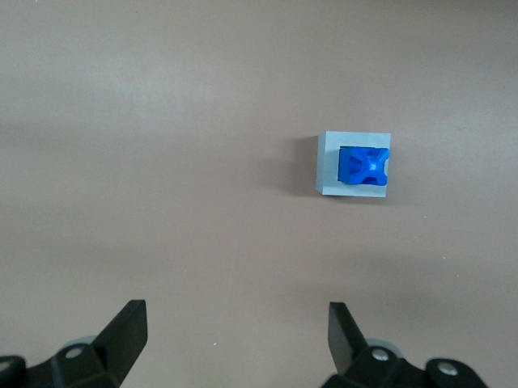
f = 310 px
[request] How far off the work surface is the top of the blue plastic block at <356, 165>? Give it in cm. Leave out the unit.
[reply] 15.0
